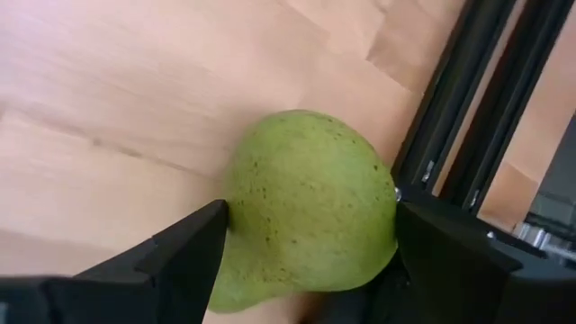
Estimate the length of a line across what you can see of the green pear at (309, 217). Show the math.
Real size ≈ 6.4 cm
Endpoints: (300, 291), (323, 114)
Apparent size = √((323 - 300)² + (291 - 114)²) = 178 px
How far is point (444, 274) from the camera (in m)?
0.078
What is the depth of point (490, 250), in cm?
6.6
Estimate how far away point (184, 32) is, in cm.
13.4
